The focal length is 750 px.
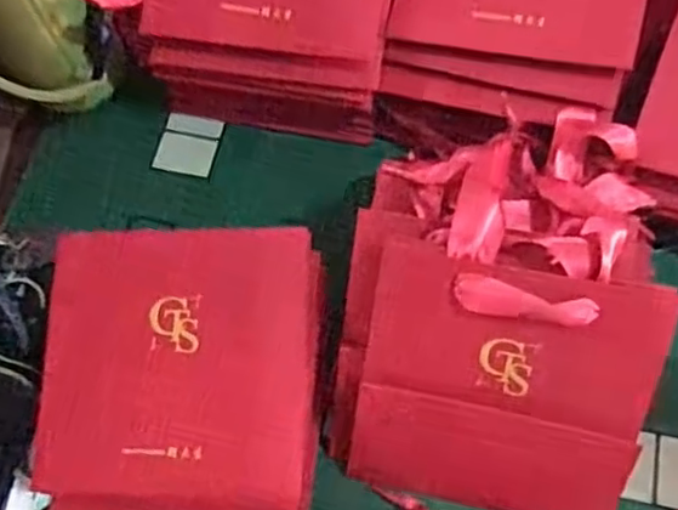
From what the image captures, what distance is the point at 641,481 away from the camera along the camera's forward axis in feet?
1.339

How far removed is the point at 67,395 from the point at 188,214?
0.148 m

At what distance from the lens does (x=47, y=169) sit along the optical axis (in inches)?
19.69

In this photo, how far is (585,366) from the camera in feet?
1.219

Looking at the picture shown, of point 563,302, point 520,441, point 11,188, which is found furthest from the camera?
point 11,188

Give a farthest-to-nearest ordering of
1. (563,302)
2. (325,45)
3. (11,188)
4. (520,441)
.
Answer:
(11,188)
(325,45)
(520,441)
(563,302)

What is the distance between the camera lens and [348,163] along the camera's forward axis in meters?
0.507

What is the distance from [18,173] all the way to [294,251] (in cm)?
22.2

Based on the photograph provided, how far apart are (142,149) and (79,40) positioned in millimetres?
77

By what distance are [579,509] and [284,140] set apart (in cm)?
29.5

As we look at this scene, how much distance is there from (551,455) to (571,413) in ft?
0.083

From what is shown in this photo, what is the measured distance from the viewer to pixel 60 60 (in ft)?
1.522

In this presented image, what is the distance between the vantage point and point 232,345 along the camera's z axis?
0.388 m

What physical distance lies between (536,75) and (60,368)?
1.029 ft

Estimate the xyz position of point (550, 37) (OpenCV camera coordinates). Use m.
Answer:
(0.120, -0.123, 0.444)

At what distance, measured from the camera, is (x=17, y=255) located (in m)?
0.454

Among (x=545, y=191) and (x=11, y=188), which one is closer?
(x=545, y=191)

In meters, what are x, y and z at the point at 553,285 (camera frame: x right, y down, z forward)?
(0.099, 0.015, 0.349)

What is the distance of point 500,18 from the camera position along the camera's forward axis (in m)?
0.449

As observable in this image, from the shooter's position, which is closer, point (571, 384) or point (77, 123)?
point (571, 384)

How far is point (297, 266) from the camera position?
0.393 m

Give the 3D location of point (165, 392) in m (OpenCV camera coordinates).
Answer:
(-0.090, 0.072, 0.382)

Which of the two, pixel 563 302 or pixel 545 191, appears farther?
pixel 545 191
